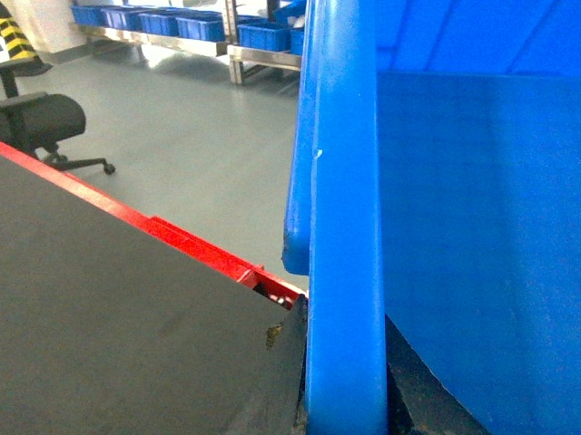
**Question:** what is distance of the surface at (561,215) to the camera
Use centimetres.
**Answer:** 25.5

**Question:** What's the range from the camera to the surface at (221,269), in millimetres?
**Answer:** 448

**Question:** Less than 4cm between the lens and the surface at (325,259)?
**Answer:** No.

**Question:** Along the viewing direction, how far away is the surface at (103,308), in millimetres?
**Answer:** 457

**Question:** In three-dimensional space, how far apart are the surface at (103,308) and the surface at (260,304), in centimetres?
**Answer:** 21.4

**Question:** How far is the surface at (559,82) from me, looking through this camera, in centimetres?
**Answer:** 28.4

